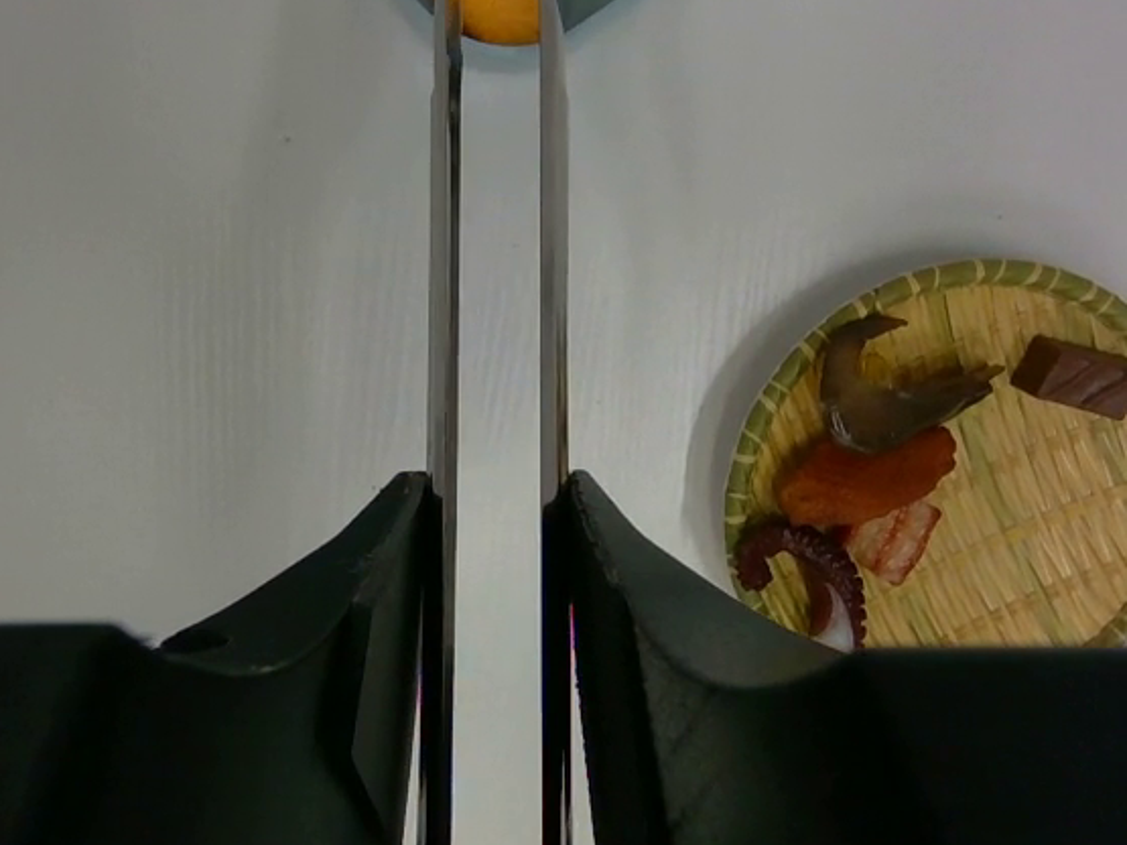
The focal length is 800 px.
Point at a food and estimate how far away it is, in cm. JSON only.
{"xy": [1061, 372], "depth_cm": 27.6}
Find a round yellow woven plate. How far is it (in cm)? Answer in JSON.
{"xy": [1020, 565], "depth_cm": 30.5}
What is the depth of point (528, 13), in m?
0.25
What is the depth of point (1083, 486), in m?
0.30
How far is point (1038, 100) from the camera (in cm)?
28.4
